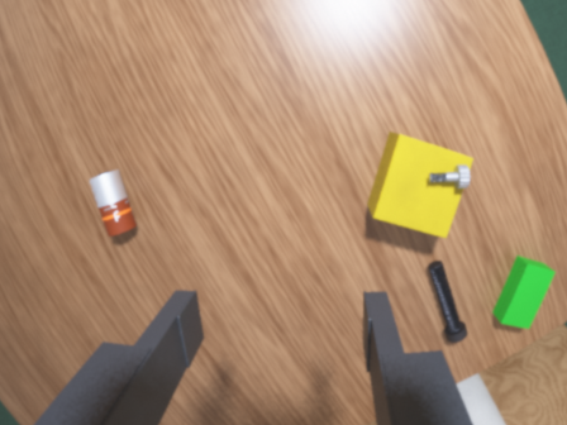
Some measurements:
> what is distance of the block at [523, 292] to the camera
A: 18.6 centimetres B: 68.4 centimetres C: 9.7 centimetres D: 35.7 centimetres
D
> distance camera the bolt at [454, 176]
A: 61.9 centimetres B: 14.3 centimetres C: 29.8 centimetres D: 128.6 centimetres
C
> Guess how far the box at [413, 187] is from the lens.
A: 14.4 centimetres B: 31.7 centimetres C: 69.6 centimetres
B
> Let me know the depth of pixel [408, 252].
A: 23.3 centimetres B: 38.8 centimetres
B
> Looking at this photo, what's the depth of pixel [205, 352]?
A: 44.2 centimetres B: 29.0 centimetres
A
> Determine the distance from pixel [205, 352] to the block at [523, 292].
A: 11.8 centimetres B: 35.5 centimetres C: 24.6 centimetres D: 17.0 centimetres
B
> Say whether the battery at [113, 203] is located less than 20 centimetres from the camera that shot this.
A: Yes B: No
B
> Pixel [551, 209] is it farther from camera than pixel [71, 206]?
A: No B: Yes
A
